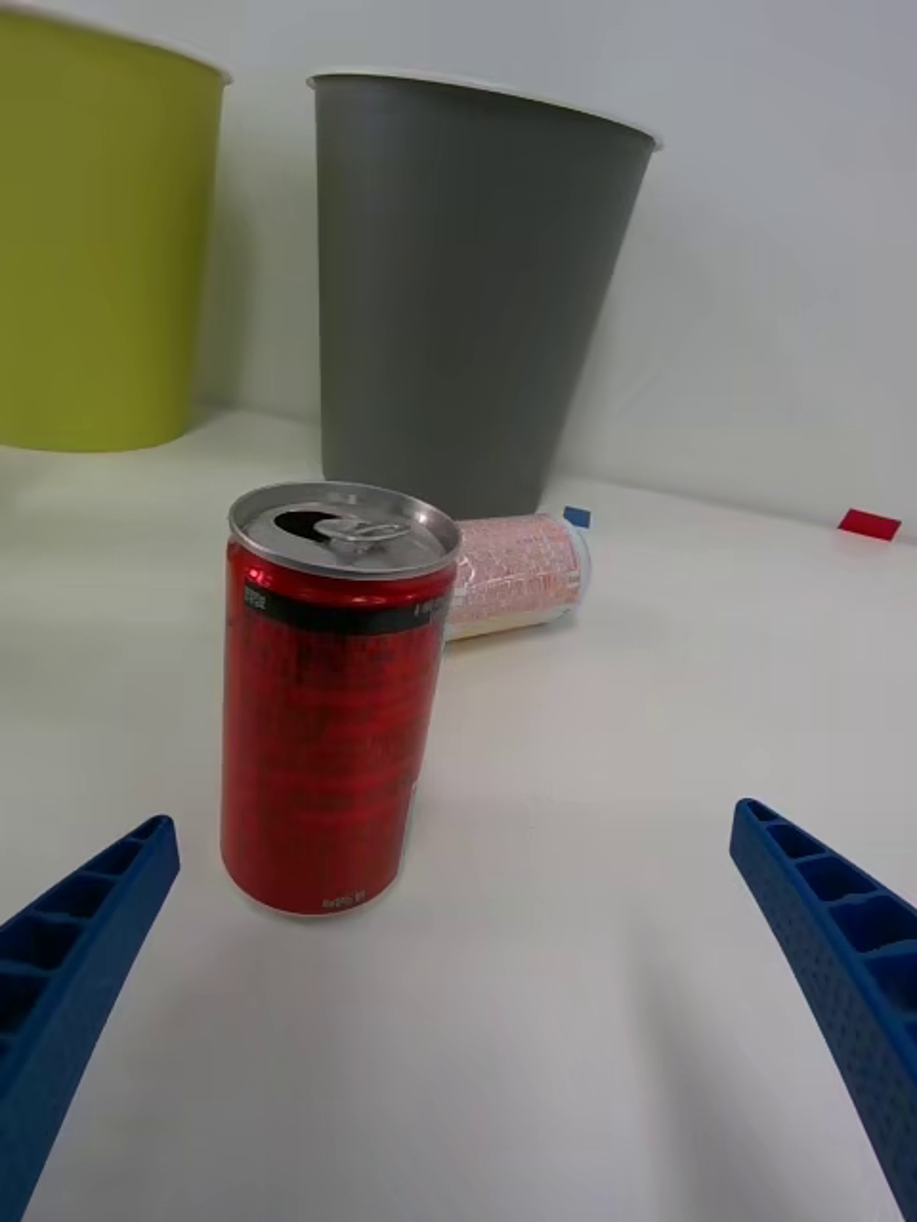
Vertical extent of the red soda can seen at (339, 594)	106 millimetres.
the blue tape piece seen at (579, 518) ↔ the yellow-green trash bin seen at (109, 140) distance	355 millimetres.
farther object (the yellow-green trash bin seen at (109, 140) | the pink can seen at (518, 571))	The yellow-green trash bin.
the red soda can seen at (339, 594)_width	48 millimetres.
